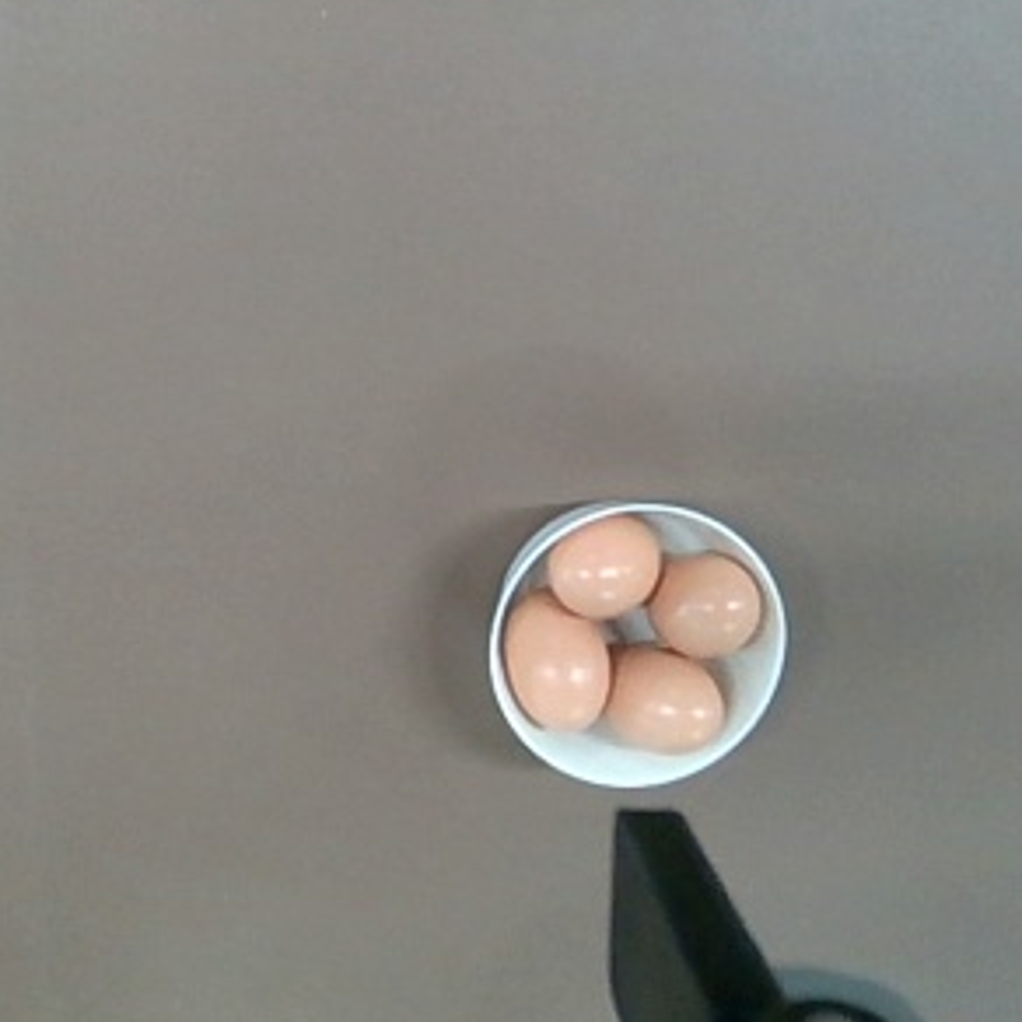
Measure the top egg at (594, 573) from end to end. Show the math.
True size ≈ 4.5 cm
Edge pixels: (555, 590), (658, 546)
Size in the image = sqrt((658 - 555)^2 + (590 - 546)^2) = 112 px
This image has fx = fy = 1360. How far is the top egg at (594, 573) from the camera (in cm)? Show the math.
Depth = focal length * true size / size in the image = 1360 * 4.5 / 112 = 54.6 cm
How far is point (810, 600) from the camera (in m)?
0.576
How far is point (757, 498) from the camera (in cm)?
56.8
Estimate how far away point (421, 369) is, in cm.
55.6
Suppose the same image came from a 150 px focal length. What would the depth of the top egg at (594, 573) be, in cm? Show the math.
Depth = focal length * true size / size in the image = 150 * 4.5 / 112 = 6.0 cm
